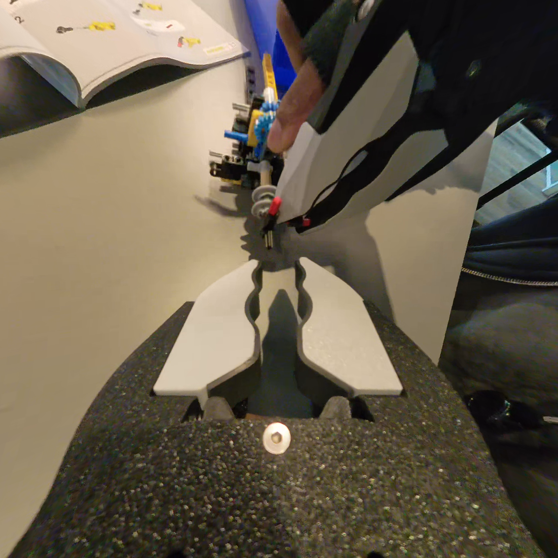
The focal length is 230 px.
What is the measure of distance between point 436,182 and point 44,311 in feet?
1.21

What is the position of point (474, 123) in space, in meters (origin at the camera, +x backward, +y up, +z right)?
(-0.116, 0.077, 0.097)

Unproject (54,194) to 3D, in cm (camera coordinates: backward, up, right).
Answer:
(-14.7, 5.3, -14.1)

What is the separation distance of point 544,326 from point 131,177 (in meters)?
0.32

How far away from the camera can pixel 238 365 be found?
69 millimetres

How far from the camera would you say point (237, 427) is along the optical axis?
0.05 meters

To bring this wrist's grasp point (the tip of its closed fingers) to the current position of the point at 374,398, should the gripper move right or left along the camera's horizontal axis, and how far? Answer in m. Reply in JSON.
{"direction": "right", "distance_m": 0.026}

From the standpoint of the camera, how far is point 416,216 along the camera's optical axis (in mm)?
244

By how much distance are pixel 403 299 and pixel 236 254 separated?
0.14 meters

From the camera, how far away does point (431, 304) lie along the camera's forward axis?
20.6 cm

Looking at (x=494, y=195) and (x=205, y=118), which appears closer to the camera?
(x=205, y=118)

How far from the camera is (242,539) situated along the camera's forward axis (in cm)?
3.8

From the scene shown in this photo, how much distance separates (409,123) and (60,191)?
0.21 m

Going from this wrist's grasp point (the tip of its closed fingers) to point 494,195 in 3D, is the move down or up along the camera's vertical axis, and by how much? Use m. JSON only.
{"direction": "up", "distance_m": 0.253}

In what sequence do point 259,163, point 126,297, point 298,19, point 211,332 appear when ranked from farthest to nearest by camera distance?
1. point 259,163
2. point 126,297
3. point 298,19
4. point 211,332

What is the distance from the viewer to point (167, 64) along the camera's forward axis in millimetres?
217

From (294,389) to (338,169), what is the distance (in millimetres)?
129

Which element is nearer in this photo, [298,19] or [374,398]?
[374,398]

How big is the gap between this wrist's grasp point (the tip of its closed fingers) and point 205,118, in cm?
16.1

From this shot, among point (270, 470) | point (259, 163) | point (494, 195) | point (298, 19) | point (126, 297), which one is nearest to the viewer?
point (270, 470)

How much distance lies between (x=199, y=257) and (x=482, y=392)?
0.24 metres

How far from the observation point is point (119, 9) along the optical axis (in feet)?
0.67

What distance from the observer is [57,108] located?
0.17 meters

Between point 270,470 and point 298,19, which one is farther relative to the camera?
point 298,19

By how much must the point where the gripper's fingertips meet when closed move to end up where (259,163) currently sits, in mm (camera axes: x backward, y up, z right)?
(-16, 70, -13)

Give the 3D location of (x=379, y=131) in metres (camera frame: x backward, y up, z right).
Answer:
(-0.105, 0.066, 0.045)

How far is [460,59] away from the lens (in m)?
0.09
